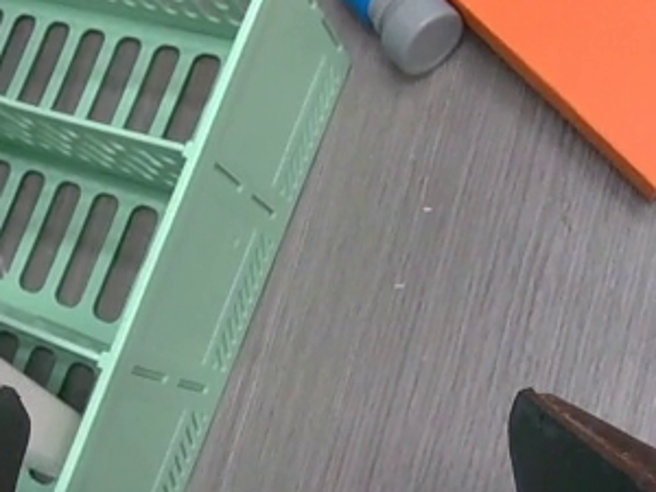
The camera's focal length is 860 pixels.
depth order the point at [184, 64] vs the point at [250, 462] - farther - The point at [184, 64]
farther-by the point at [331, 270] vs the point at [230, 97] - 6 cm
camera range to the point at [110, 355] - 29 cm
